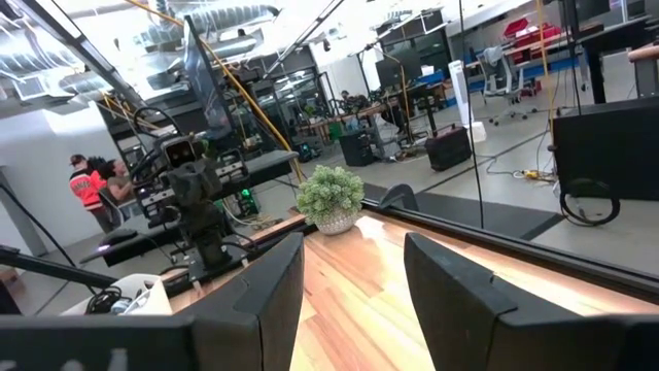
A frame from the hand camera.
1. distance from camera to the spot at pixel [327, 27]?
That's 5.01 meters.
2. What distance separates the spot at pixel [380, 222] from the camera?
The camera is 0.71 meters from the spot at pixel [380, 222].
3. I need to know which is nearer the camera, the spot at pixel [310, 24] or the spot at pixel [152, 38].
The spot at pixel [152, 38] is closest.
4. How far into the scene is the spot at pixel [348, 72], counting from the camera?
The depth is 5.20 meters.
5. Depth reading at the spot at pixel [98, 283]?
That's 0.65 meters.
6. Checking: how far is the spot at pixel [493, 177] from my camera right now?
Looks like 2.91 meters.
